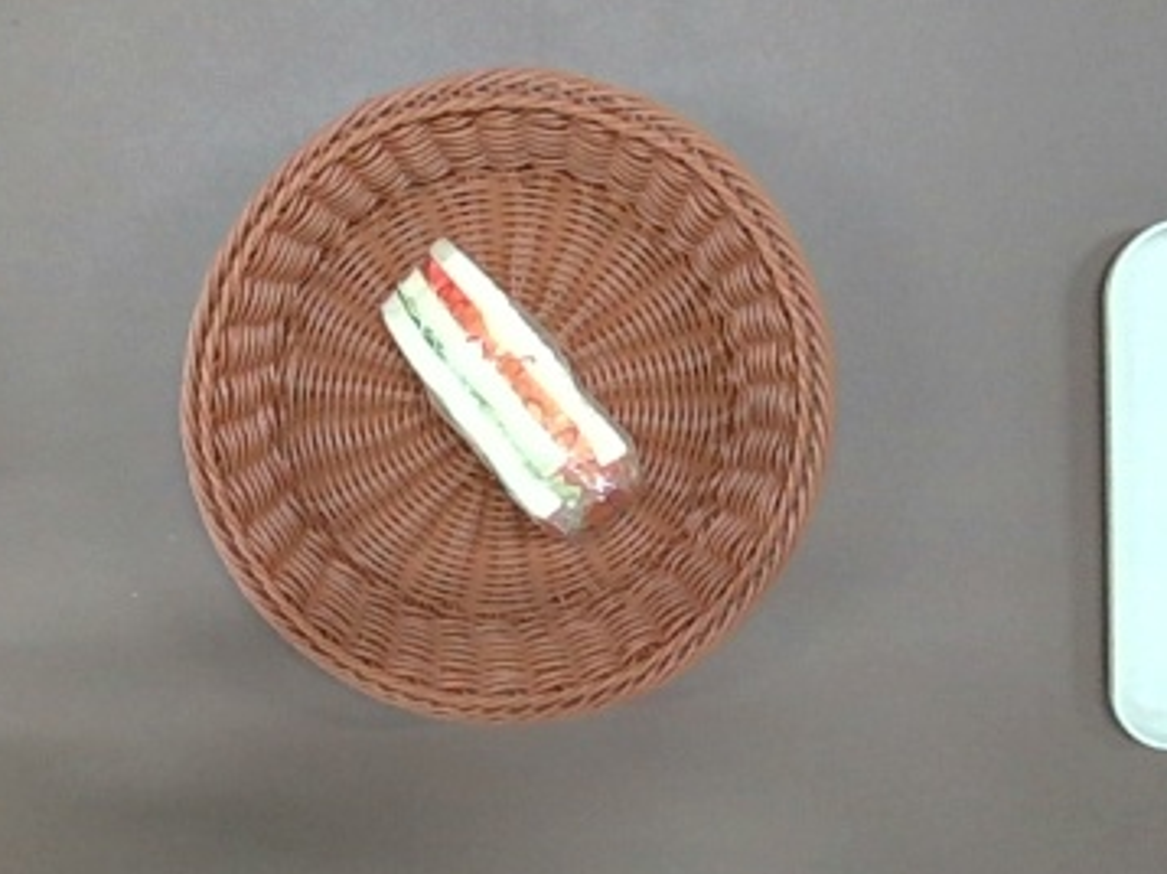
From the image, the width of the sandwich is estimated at 5.0 centimeters.
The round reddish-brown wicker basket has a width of 29.3 centimeters.
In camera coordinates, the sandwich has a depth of 53.0 centimeters.
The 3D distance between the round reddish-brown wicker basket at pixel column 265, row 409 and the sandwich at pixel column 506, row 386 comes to 13.7 centimeters.
